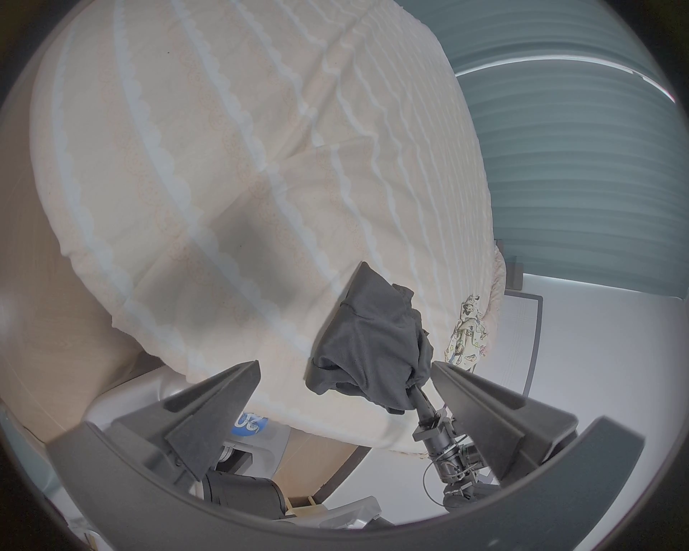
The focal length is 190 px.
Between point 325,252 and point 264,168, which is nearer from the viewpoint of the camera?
point 264,168

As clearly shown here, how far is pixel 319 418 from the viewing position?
222 millimetres

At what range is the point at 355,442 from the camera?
0.312 meters

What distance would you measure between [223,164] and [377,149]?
20.3 cm

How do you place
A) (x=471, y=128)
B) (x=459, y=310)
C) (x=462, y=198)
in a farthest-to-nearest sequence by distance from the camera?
(x=471, y=128) → (x=459, y=310) → (x=462, y=198)

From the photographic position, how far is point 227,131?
0.113 meters

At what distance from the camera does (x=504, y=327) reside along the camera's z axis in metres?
1.142

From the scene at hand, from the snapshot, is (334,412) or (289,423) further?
(334,412)

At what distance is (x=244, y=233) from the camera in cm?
14.1

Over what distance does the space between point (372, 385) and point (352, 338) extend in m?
0.086

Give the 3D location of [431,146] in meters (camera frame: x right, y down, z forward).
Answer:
(0.205, -0.300, 0.353)

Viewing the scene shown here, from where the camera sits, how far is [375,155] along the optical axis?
0.229m

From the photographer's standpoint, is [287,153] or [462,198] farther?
[462,198]

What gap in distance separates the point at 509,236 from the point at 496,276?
2.016 ft

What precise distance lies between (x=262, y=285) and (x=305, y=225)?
70 millimetres

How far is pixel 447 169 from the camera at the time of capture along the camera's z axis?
42.4 cm

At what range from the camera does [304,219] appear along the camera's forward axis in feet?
0.577

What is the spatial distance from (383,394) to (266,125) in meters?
0.352

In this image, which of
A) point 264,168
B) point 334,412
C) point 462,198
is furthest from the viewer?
point 462,198

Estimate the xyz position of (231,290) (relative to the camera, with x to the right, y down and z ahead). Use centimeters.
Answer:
(-9.2, 1.2, 13.9)

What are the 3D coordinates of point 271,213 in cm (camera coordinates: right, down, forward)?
(-6.4, -5.5, 15.4)

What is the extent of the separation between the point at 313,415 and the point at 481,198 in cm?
108.8

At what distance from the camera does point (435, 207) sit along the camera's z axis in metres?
0.376
